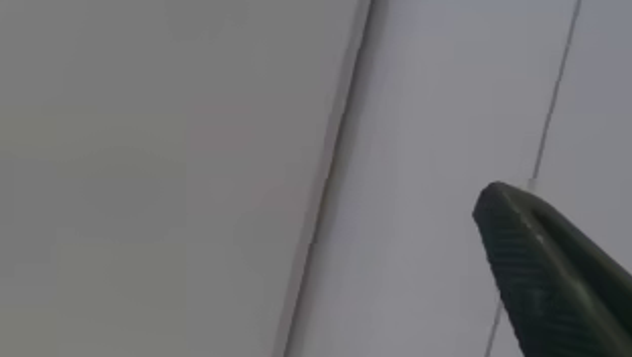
Tell me the distance between the camera and the point at <225, 201>. I need it in centimetres. Format: JSON
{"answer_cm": 77.5}
What depth does the camera see the point at <104, 80> at? I need it in centimetres. Format: JSON
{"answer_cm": 71.8}
How far away from the viewer does the point at <248, 112> sit? I need it in centimetres. Format: JSON
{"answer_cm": 78.2}
closest to cam between the point at <554, 155> and the point at <288, 230>? Format: JSON
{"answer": "point at <554, 155>"}
Range to the point at <171, 193>? I need it in centimetres. Format: JSON
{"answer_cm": 74.9}
please estimate depth for the point at <290, 315>
I need it in centimetres. Format: JSON
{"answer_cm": 81.3}
